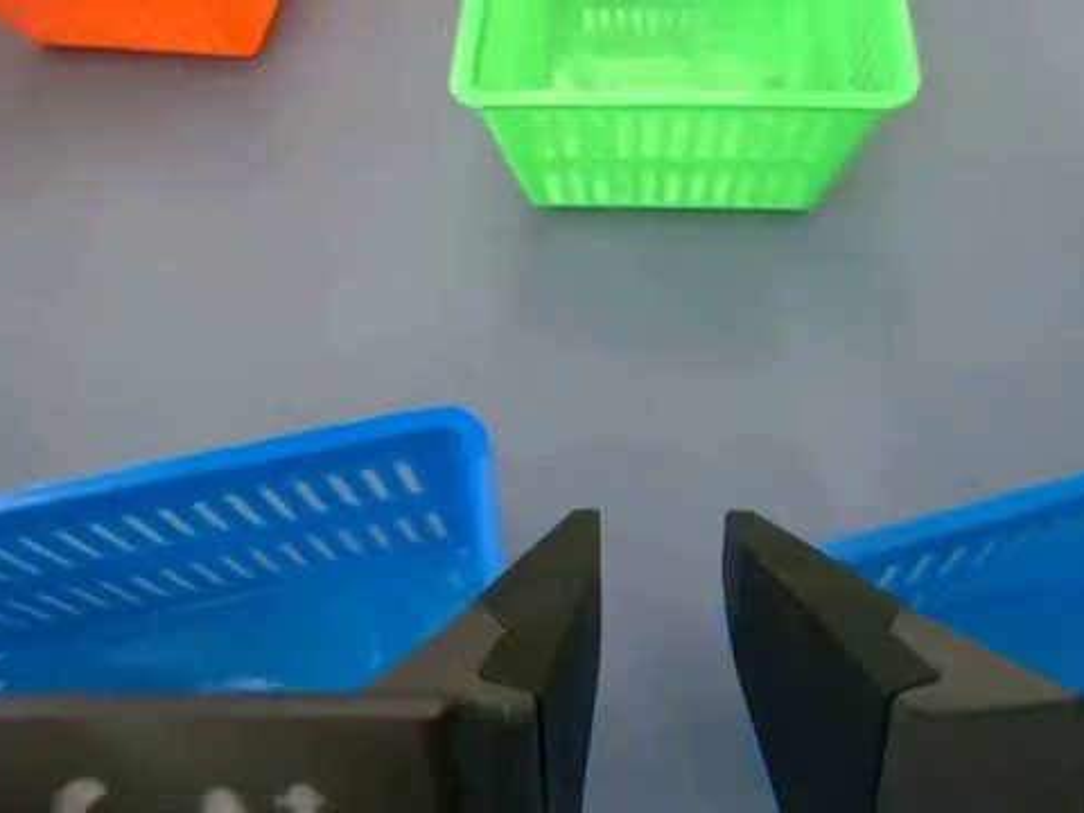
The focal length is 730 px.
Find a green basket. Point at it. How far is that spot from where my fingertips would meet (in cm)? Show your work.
Where the fingertips would meet: at (666, 541), depth ≈ 11.0 cm
Green basket: at (660, 102), depth ≈ 17.5 cm
Forward = object depth - fingertip depth = 17.5 - 11.0 = 6.5 cm
Right of the fingertips ≈ 0.5 cm
Down from the fingertips ≈ -9.4 cm
Distance = √(forward² + right² + down²) = √(6.5² + 0.5² + (-9.4)²) = 11.4 cm
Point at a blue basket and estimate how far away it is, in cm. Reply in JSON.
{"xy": [86, 586], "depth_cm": 16.9}
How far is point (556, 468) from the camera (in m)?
0.20
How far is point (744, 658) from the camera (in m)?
0.09
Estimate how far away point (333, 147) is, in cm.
24.8
